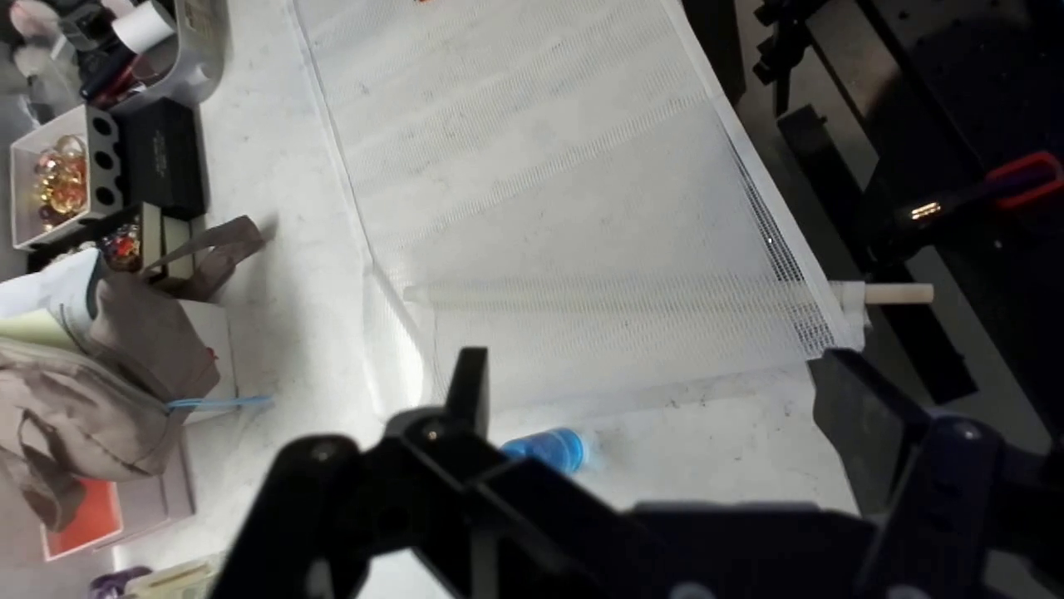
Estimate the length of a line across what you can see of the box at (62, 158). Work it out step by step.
True size: about 11.1 cm
Edges: (59, 117), (69, 234)
Size in pixels = sqrt((69 - 59)^2 + (234 - 117)^2) = 117 px
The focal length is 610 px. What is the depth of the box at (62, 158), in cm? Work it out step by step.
Depth = focal length * true size / size in pixels = 610 * 11.1 / 117 = 57.9 cm
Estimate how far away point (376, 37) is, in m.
0.52
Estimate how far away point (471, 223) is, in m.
0.46
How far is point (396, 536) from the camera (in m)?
0.12
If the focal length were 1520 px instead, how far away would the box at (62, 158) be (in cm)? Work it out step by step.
Depth = focal length * true size / size in pixels = 1520 * 11.1 / 117 = 144.2 cm
